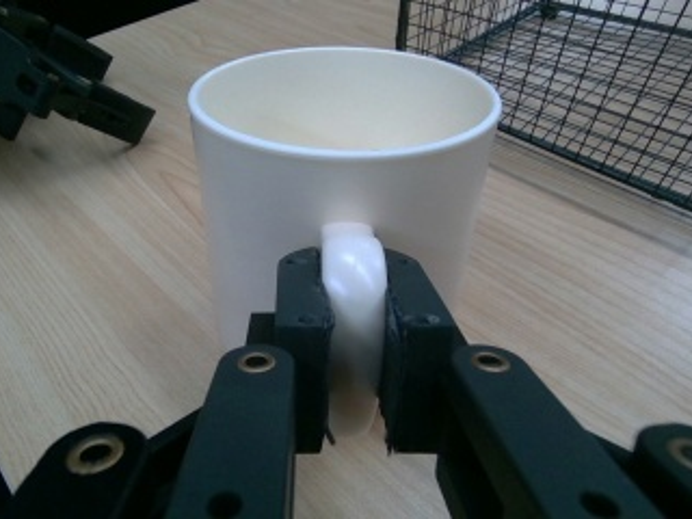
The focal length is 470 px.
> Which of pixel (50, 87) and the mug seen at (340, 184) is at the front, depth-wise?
The mug seen at (340, 184)
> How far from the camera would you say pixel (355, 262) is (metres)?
Approximately 0.083 metres
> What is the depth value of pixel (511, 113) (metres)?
Approximately 0.294 metres
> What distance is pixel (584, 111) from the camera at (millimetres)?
Approximately 296 millimetres
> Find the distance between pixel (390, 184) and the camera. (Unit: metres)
Approximately 0.092 metres
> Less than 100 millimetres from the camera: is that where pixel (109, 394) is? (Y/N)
N
